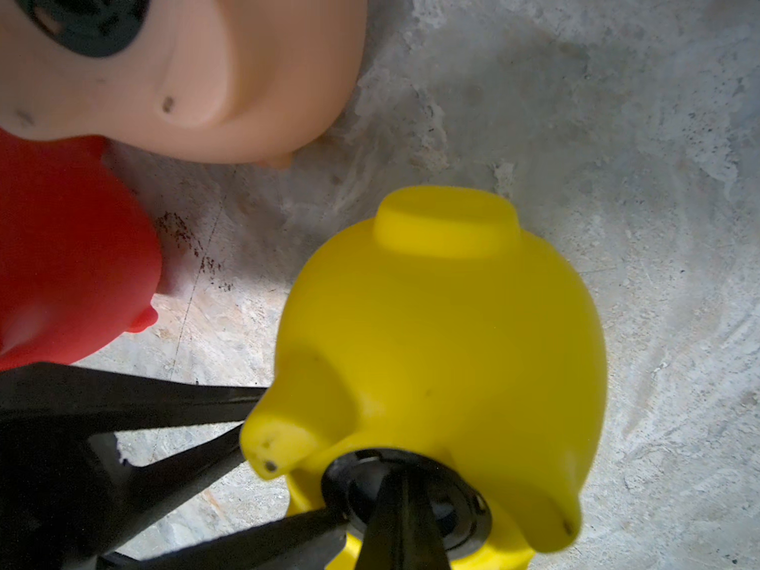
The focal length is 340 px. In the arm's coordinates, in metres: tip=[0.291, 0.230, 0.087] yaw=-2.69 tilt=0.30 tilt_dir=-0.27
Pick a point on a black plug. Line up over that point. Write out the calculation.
Black plug: at (461, 516)
Where the gripper would land: (435, 357)
Error right in the picture ≈ 0.018 m
Error up in the picture ≈ 0.002 m
Picture right, in the arm's axes = (cos(yaw), sin(yaw)) = (cos(-2.69), sin(-2.69)) = (-0.900, -0.436)
Picture up, in the arm's axes = (-sin(yaw), cos(yaw)) = (0.436, -0.900)
Move = error right * picture right + error up * picture up = 0.018 * (-0.900, -0.436) + 0.002 * (0.436, -0.900) = (-0.015, -0.010) m
New position = tip + move = (0.291, 0.230) + (-0.015, -0.010) = (0.276, 0.220) m
Length of the move = sqrt((-0.015)^2 + (-0.010)^2) = 0.018 m
Lined up before moving (within 0.02 m)? 0.018 < 0.02, so yes
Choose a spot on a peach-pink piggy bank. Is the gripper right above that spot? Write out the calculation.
Peach-pink piggy bank: at (197, 79)
Where the gripper would land: (435, 357)
Error right in the picture ≈ -0.043 m
Error up in the picture ≈ 0.097 m
Picture right, in the arm's axes = (cos(yaw), sin(yaw)) = (cos(-2.69), sin(-2.69)) = (-0.900, -0.436)
Picture up, in the arm's axes = (-sin(yaw), cos(yaw)) = (0.436, -0.900)
Move = error right * picture right + error up * picture up = -0.043 * (-0.900, -0.436) + 0.097 * (0.436, -0.900) = (0.081, -0.069) m
New position = tip + move = (0.291, 0.230) + (0.081, -0.069) = (0.372, 0.161) m
Length of the move = sqrt(0.081^2 + (-0.069)^2) = 0.106 m
Lined up (within 0.02 m)? 0.106 >= 0.02, so no
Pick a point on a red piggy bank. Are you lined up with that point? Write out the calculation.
Red piggy bank: at (20, 251)
Where the gripper would land: (435, 357)
Error right in the picture ≈ -0.148 m
Error up in the picture ≈ 0.056 m
Picture right, in the arm's axes = (cos(yaw), sin(yaw)) = (cos(-2.69), sin(-2.69)) = (-0.900, -0.436)
Picture up, in the arm's axes = (-sin(yaw), cos(yaw)) = (0.436, -0.900)
Move = error right * picture right + error up * picture up = -0.148 * (-0.900, -0.436) + 0.056 * (0.436, -0.900) = (0.158, 0.014) m
New position = tip + move = (0.291, 0.230) + (0.158, 0.014) = (0.449, 0.244) m
Length of the move = sqrt(0.158^2 + 0.014^2) = 0.159 m
Lined up (within 0.02 m)? 0.159 >= 0.02, so no
